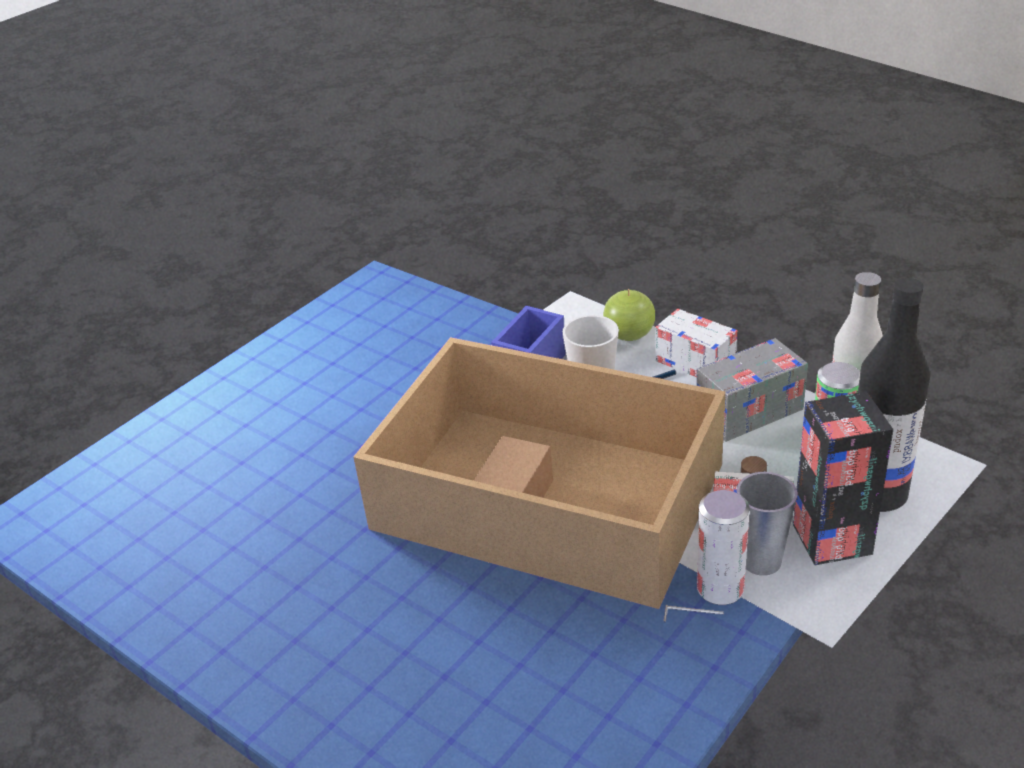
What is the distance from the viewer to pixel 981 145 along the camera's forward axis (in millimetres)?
3487

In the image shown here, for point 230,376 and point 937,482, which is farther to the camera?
point 230,376

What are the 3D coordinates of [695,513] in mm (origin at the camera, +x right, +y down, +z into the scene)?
(221, 156, 1368)

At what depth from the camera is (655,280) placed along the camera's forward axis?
301.9 centimetres

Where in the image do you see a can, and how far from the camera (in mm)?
[722,546], 1220 mm

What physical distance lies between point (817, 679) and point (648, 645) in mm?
844

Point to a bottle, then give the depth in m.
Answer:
[899, 387], 1.265 m

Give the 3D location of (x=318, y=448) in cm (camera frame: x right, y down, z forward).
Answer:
(-26.6, 8.9, 155.8)

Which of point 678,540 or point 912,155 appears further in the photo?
point 912,155

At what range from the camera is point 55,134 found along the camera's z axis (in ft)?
13.473

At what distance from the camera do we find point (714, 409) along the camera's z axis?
1.369m

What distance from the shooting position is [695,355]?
159.6 cm

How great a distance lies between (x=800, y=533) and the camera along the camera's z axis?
134.7 cm

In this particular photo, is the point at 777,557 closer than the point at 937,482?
Yes

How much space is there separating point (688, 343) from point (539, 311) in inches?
8.80

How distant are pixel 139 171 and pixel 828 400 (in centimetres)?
309.7

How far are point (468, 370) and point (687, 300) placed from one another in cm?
149.3

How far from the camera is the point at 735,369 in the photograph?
4.907 feet

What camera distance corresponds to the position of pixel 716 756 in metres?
1.858
